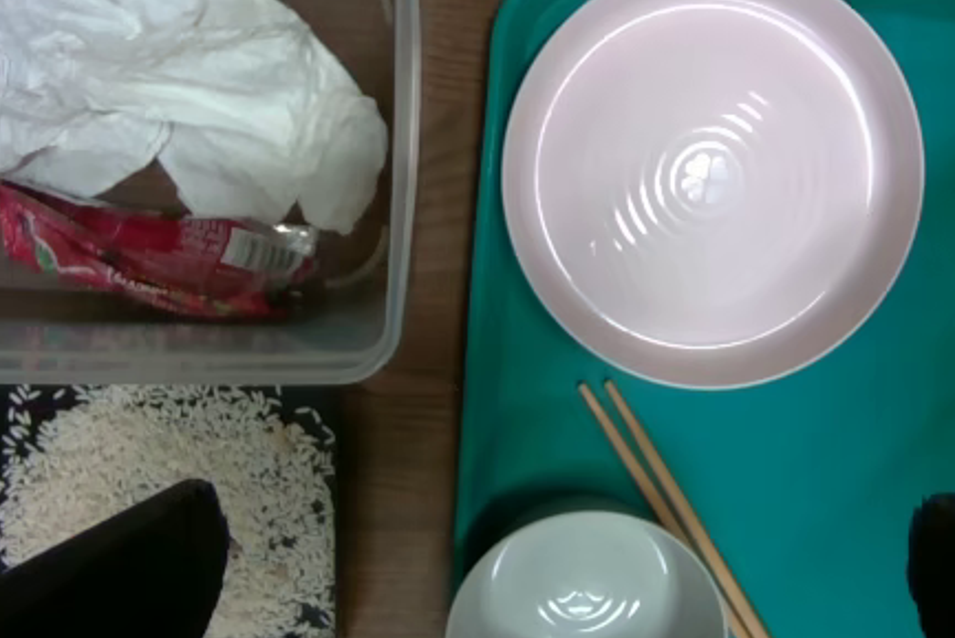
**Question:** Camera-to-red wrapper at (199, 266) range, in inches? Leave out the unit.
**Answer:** 11.9

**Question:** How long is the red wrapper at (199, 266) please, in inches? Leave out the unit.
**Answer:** 4.9

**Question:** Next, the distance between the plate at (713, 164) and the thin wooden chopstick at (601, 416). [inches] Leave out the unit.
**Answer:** 5.0

